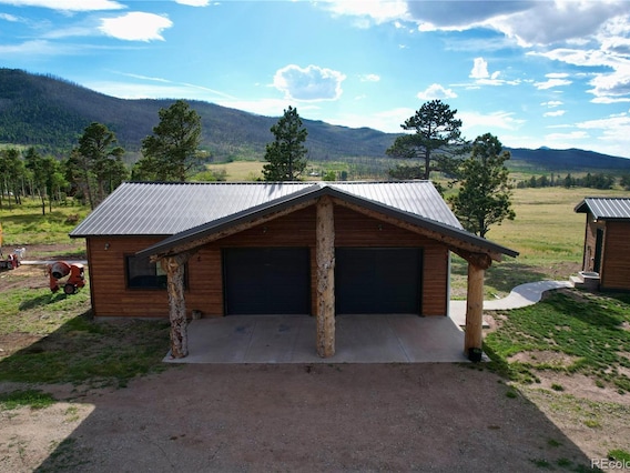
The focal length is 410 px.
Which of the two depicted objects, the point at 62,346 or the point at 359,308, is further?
the point at 359,308

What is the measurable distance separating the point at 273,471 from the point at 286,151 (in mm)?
27496

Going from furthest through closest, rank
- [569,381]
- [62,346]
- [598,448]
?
[62,346] → [569,381] → [598,448]

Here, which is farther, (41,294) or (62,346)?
(41,294)

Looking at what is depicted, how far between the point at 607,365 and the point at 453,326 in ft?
12.8

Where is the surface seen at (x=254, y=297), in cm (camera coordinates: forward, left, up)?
(1403, 208, -207)

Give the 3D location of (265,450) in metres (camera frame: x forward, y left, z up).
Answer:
(6.98, 0.84, -3.63)

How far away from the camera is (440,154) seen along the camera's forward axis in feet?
102

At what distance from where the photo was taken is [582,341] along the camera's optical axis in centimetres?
1191

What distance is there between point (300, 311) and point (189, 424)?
6.65 meters

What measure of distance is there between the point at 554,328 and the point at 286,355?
27.9 ft

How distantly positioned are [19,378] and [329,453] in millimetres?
7830

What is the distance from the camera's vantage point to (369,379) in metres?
9.60

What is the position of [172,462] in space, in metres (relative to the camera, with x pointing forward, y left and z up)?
(6.61, 2.31, -3.65)

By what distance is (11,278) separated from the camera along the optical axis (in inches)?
767

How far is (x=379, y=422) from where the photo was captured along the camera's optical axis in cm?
784

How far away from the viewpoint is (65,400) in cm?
859

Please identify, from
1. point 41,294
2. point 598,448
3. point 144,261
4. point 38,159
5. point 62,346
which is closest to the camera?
point 598,448

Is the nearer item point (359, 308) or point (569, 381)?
point (569, 381)

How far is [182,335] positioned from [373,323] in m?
5.90

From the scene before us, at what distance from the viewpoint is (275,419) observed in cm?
794

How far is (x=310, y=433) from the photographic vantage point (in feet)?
24.5

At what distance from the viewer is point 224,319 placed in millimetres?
13616
